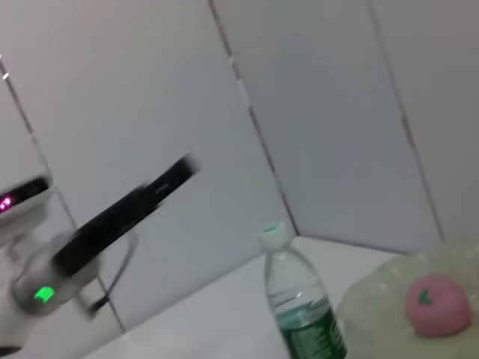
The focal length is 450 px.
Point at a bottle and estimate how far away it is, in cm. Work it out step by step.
Location: (296, 295)
Edge pixels: (269, 305), (323, 286)
Size in the image = √((323 − 269)² + (305 − 286)²) = 57 px
True size ≈ 6.0 cm
Depth = focal length × true size / size in the image = 450 × 6.0 / 57 = 47.4 cm
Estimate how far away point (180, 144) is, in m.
0.896
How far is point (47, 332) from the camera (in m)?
0.812
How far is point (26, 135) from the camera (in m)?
0.789
